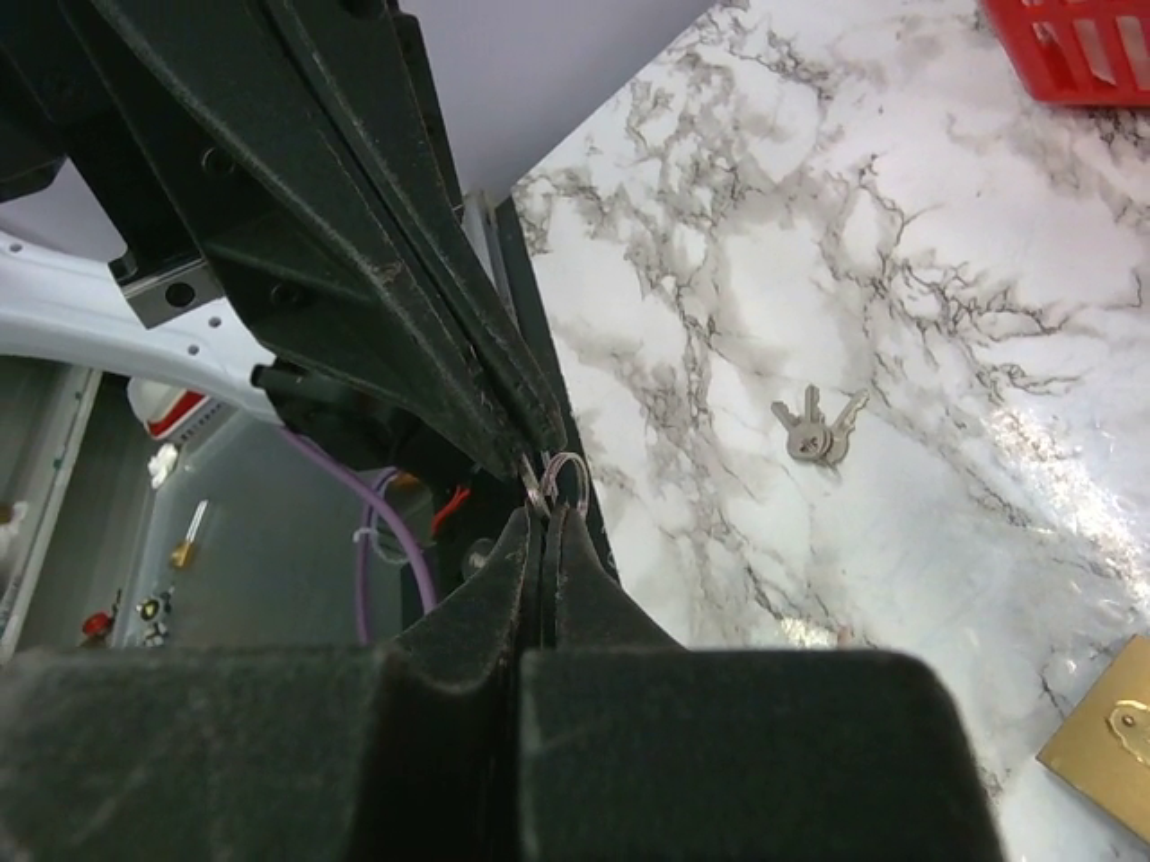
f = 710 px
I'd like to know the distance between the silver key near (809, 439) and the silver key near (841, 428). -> 1.5 cm.
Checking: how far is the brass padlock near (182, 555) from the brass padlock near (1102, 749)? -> 75.3 cm.
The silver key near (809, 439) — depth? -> 32.7 cm.
